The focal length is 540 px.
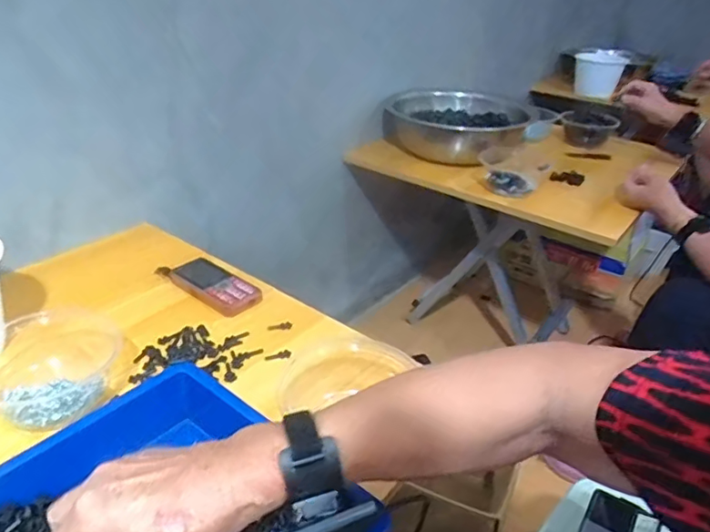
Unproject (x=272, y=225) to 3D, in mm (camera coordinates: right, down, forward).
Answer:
(-185, -91, 1213)

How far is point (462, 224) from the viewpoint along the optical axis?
172.1 cm

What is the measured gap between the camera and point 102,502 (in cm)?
31.3

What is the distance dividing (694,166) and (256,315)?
3.421 ft

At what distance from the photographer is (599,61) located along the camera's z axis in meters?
1.741

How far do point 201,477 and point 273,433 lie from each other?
4.9cm

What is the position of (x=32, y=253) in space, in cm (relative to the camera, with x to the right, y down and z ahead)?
(-44.6, -1.7, 74.8)

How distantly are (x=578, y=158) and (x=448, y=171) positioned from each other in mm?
329

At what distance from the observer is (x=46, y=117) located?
0.710 m

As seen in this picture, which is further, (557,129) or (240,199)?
(557,129)

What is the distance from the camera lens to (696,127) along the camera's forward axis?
118.7cm

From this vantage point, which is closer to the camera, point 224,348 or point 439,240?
point 224,348

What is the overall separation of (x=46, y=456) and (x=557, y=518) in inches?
22.15

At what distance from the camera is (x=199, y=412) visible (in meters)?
0.511

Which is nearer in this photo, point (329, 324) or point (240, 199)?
point (329, 324)

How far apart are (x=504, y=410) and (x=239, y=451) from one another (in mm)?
166

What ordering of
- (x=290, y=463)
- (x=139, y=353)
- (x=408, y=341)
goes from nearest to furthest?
(x=290, y=463)
(x=139, y=353)
(x=408, y=341)

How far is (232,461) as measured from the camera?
0.330 m

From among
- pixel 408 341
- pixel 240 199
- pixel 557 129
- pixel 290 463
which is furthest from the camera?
pixel 408 341

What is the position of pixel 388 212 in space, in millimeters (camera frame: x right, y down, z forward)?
(109, -174, 1772)

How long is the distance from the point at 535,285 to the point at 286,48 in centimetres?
104.8

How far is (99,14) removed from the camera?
717 millimetres

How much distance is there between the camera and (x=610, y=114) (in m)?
1.288
